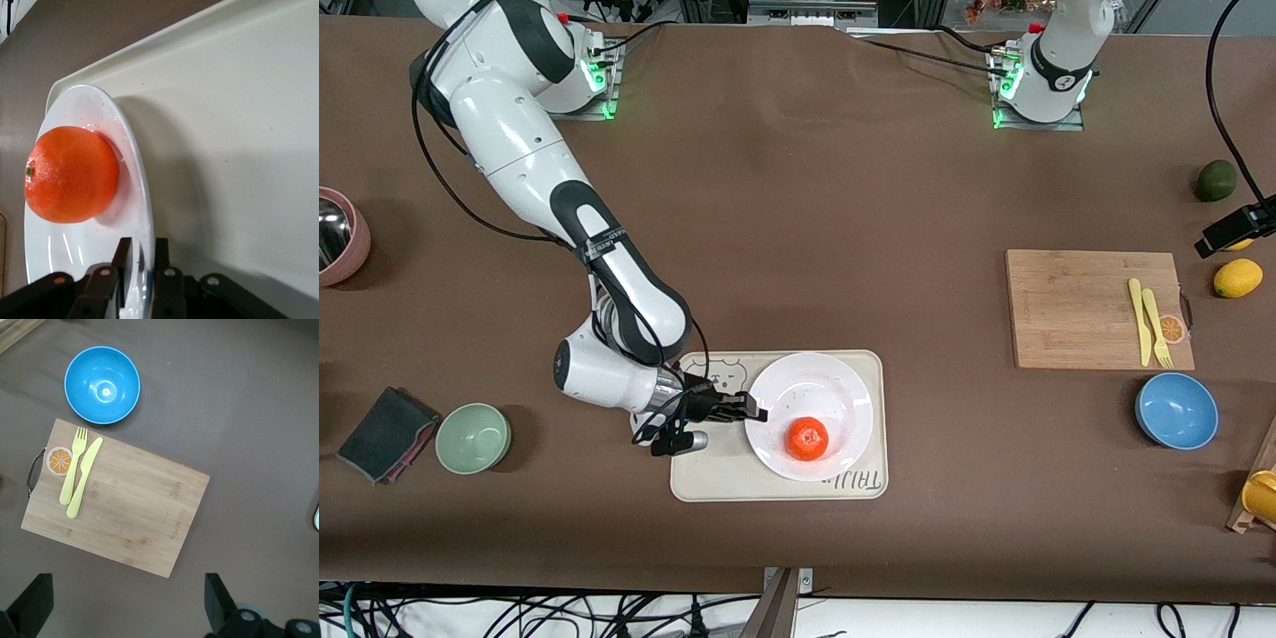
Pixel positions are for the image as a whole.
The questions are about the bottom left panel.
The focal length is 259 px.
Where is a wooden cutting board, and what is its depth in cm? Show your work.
Location: (123, 509)
Edges: (41, 474), (188, 528)
Size in the image = √((188 - 41)² + (528 - 474)²) = 157 px
Real size ≈ 32.3 cm
Distance = focal length × real size / size in the image = 259 × 32.3 / 157 = 53.3 cm
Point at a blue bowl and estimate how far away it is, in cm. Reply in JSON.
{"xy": [103, 385], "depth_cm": 50.0}
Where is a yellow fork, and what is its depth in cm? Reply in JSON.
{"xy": [73, 468], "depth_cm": 51.2}
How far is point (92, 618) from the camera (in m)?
0.576
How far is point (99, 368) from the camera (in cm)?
48.7
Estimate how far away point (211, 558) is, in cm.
56.8
